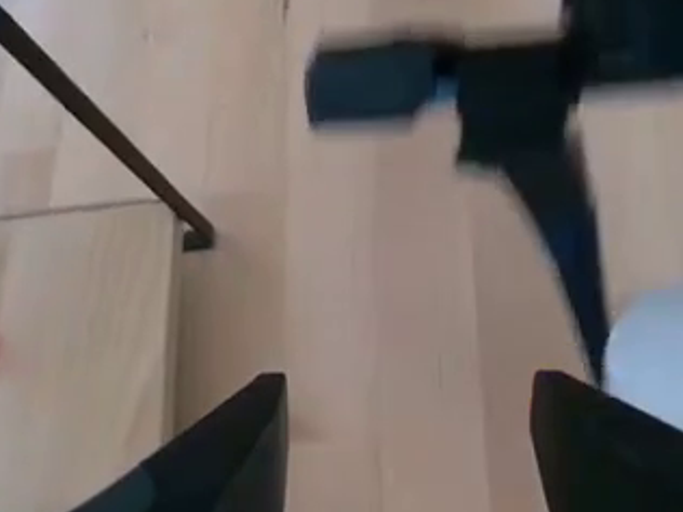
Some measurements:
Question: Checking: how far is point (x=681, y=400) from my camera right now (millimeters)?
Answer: About 157 millimeters.

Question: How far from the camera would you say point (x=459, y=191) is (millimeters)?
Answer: About 348 millimeters from the camera.

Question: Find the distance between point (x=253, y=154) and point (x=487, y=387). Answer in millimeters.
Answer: Just about 176 millimeters.

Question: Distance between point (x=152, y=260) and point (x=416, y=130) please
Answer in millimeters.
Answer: 148 millimeters or so.

